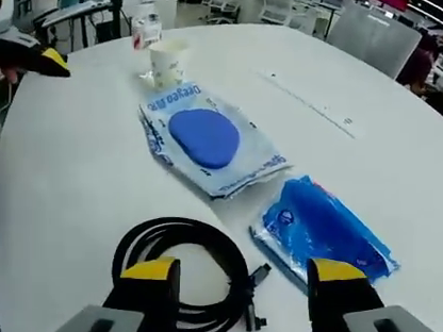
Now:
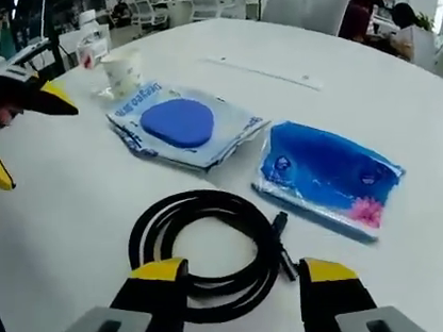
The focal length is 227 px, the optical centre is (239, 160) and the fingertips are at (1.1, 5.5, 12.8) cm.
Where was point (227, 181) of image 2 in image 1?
[229, 215]
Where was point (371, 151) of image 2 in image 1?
[373, 237]
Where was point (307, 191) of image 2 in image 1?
[299, 252]
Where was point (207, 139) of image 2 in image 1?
[224, 165]
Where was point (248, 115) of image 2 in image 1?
[273, 151]
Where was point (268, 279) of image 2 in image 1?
[226, 323]
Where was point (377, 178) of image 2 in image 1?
[370, 263]
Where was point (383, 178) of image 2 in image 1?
[376, 266]
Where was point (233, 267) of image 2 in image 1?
[207, 299]
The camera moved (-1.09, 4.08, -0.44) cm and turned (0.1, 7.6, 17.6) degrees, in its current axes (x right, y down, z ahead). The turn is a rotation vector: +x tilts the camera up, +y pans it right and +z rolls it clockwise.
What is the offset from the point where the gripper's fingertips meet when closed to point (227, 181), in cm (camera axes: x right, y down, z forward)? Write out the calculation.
In image 1: (229, 215)
Lens distortion: small
Without the rotation = (229, 215) rotated by (-0.1, -7.6, -17.6) degrees = (216, 221)
Parallax in y = 221 − 181 = 40 px
Pixels from centre = 221 − 160 = 61 px
Depth = (focal length × move down − pixels from centre × move ahead) / parallax = (227 × 4.08 − 61 × (-0.44)) / 40 = (926.16 − (-26.84)) / 40 = 953 / 40 = 23.8 cm
Right of the camera = (x − centre x) × depth / focal length = (227 − 239) × 23.8 / 227 = -1.3 cm
Down from the camera = (y − centre y) × depth / focal length = (181 − 160) × 23.8 / 227 = 2.2 cm
Offset = (right, down, depth) − fingertips = (-1.3, 2.2, 23.8) − (1.1, 5.5, 12.8) = (-2.4, -3.3, 11.0) cm
If I closed now, would that point be between the fingertips? no
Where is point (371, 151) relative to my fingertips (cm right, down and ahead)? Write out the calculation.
In image 1: (373, 237)
Lens distortion: too large to triangulate
Estimated depth ≈ 18.2 cm
Right of the camera ≈ 12.0 cm
Down from the camera ≈ -0.9 cm
Offset = (right, down, depth) − fingertips = (12.0, -0.9, 18.2) − (1.1, 5.5, 12.8) = (10.9, -6.4, 5.4) cm
If I closed now, would that point be between the fingertips? no
